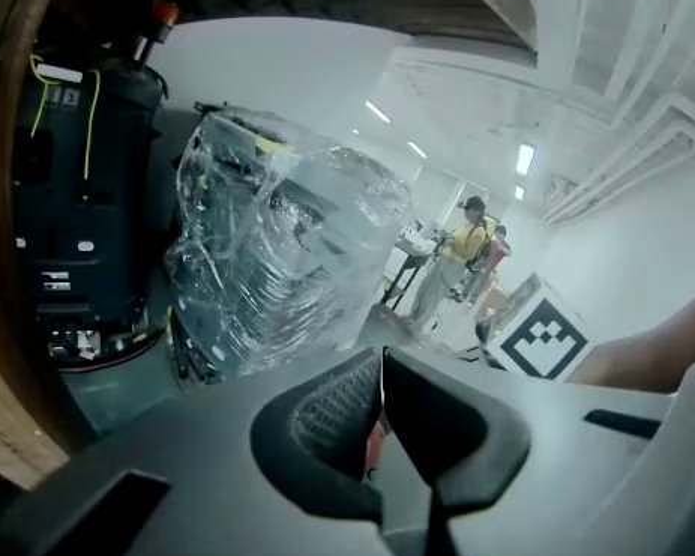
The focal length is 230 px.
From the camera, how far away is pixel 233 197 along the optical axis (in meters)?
0.470

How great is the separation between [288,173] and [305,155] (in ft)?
0.158

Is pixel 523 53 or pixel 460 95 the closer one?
pixel 523 53

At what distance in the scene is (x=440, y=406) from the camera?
0.243ft

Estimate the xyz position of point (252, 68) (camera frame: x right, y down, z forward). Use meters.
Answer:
(-0.686, -1.322, 1.082)

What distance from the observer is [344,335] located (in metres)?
0.940

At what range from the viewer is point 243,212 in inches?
17.70

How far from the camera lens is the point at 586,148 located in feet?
5.087

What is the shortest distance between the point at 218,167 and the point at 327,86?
1.723 m

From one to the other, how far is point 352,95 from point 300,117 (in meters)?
0.651

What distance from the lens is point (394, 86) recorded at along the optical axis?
9.978 feet

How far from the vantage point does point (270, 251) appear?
0.513 meters

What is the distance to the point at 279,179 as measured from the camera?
1.276 ft

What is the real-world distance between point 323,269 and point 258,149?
12.01 inches

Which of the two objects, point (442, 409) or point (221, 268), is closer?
point (442, 409)

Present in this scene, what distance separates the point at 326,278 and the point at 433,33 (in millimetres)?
2574

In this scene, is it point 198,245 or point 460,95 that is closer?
point 198,245

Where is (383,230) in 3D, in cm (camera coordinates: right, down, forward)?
(10.5, -13.9, 65.4)

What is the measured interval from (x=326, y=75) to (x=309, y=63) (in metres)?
0.207

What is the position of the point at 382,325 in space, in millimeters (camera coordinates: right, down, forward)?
(310, 441, 2086)

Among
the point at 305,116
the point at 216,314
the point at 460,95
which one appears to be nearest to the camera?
the point at 216,314

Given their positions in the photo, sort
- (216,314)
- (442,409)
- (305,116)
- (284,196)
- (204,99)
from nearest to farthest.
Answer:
(442,409) < (284,196) < (216,314) < (204,99) < (305,116)

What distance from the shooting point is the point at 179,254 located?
59.6 centimetres
